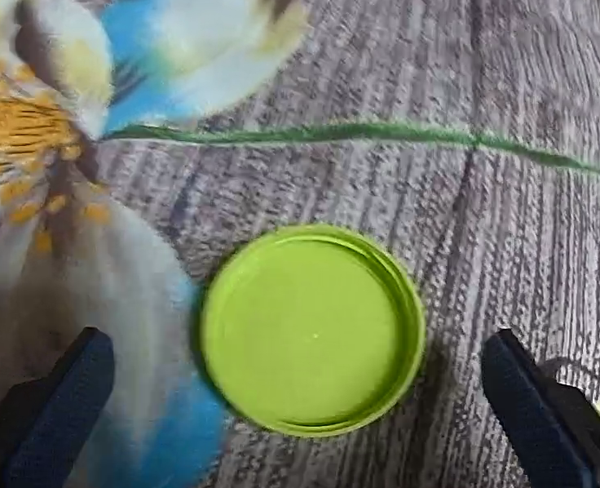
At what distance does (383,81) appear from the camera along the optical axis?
165mm

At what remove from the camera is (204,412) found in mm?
124

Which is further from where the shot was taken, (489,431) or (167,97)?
(167,97)

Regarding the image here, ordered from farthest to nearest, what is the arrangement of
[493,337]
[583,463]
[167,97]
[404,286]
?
1. [167,97]
2. [404,286]
3. [493,337]
4. [583,463]

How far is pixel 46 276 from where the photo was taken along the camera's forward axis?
5.16 inches

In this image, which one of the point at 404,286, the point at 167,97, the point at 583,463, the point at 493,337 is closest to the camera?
the point at 583,463

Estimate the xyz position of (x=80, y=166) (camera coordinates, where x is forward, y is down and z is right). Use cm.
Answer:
(14.4, -2.3, -6.8)

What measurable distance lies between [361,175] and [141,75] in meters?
0.082

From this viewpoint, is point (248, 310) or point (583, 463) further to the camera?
point (248, 310)

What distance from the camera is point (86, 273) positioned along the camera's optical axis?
0.134 m

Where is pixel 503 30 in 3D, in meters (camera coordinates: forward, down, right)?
(0.185, -0.088, 0.086)

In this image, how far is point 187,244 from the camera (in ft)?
0.466

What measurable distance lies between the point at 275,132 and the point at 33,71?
89 mm

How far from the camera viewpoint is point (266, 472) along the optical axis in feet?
0.388

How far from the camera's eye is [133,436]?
0.119 meters

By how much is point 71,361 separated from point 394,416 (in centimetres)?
8.1

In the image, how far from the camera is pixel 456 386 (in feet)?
0.424

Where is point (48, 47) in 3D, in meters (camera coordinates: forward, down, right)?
(0.153, -0.068, -0.090)

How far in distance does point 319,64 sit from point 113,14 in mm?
81

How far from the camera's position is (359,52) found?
17.2cm

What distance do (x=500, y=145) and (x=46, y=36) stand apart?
0.166 meters

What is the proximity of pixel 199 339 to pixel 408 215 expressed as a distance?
0.071 m

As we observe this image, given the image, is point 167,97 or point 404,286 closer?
point 404,286
